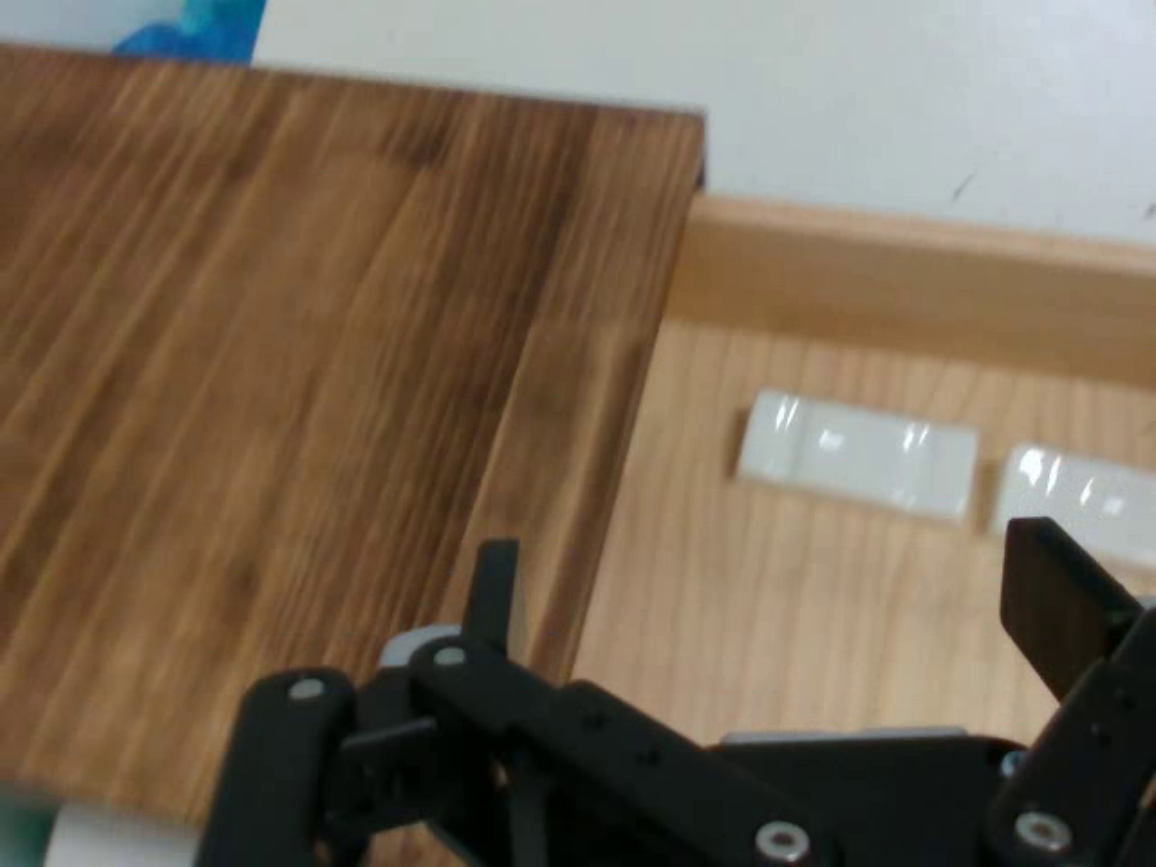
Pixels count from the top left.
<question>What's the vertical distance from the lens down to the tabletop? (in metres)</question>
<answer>0.485 m</answer>
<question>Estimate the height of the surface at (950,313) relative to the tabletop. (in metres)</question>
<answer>0.062 m</answer>
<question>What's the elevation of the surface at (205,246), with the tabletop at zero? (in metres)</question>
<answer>0.130 m</answer>
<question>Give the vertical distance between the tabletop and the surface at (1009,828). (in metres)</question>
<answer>0.385 m</answer>
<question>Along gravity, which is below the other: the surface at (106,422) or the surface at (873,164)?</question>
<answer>The surface at (873,164)</answer>
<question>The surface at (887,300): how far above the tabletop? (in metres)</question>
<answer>0.066 m</answer>
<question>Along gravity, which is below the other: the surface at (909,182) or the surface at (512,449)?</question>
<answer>The surface at (909,182)</answer>
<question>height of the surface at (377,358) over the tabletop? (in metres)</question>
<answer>0.129 m</answer>
